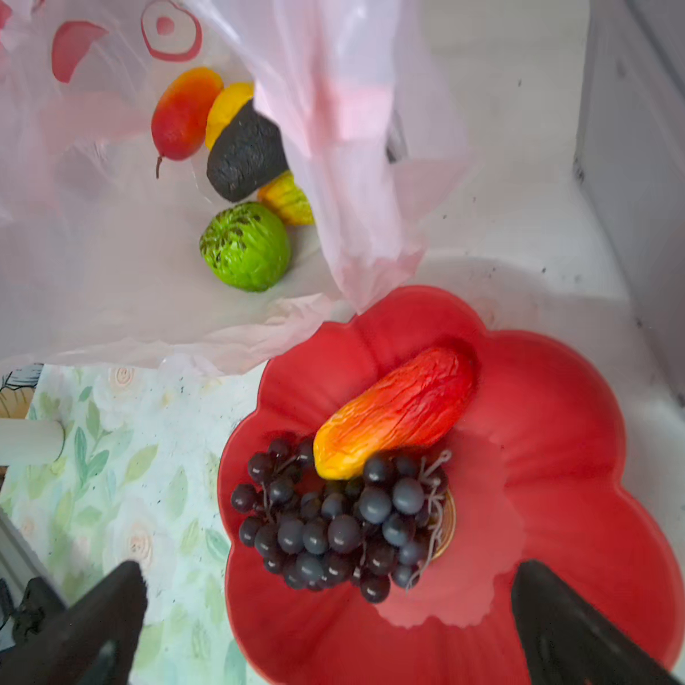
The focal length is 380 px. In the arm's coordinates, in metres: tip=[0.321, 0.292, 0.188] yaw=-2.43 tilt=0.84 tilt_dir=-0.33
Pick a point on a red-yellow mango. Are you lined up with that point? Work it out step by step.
Red-yellow mango: at (183, 116)
Going straight down, the gripper lands at: (465, 503)
Offset right in the picture ≈ -0.211 m
Offset up in the picture ≈ 0.303 m
Picture right, in the arm's axes = (cos(yaw), sin(yaw)) = (cos(-2.43), sin(-2.43)) = (-0.757, -0.653)
Picture up, in the arm's axes = (-sin(yaw), cos(yaw)) = (0.653, -0.757)
Move = offset right × picture right + offset up × picture up = -0.211 × (-0.757, -0.653) + 0.303 × (0.653, -0.757) = (0.358, -0.092) m
New position = tip + move = (0.321, 0.292) + (0.358, -0.092) = (0.679, 0.200) m
Distance to move = √(0.358² + (-0.092)²) = 0.370 m
Lined up (within 0.02 m)? 0.370 ≥ 0.02, so no
